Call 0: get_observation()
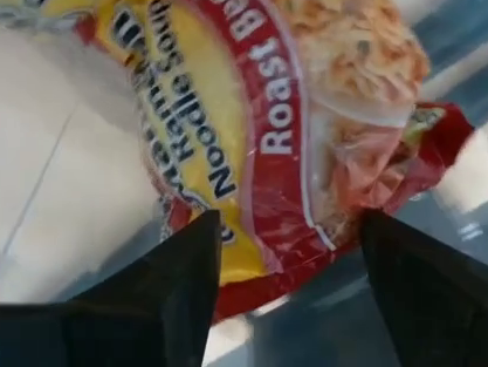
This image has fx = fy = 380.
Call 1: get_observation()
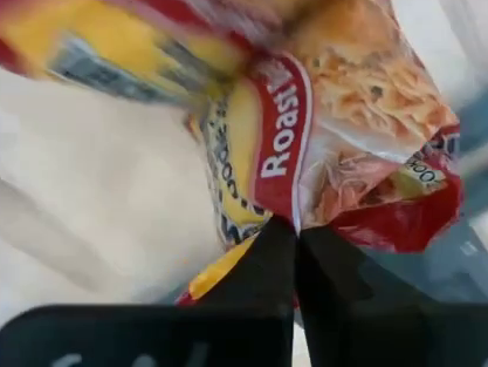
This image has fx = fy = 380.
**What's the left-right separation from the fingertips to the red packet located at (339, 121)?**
right by 1.3 cm

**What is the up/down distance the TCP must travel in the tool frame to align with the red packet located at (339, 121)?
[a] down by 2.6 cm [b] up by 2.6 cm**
[b]

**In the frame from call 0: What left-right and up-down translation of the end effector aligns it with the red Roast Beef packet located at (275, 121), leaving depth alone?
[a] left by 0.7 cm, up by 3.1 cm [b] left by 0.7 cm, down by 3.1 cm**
[a]

